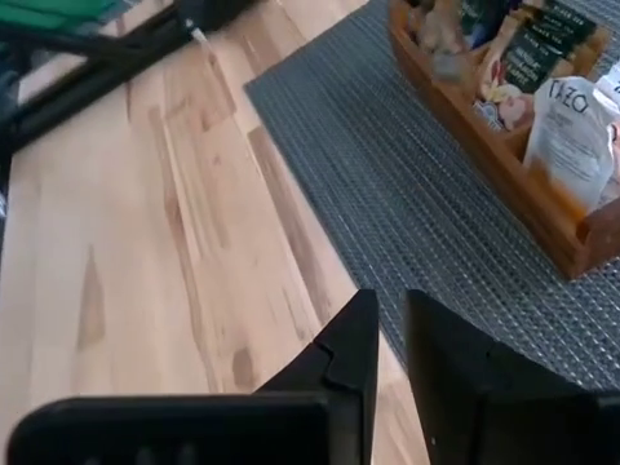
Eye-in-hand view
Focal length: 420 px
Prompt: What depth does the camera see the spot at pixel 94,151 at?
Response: 53.1 centimeters.

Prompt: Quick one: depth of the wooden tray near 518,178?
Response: 23.1 centimeters.

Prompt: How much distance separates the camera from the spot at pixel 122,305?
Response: 39.0 centimeters.

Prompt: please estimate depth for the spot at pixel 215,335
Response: 33.2 centimeters.

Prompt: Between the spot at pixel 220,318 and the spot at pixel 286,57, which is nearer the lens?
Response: The spot at pixel 220,318.

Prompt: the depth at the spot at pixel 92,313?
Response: 40.2 centimeters.

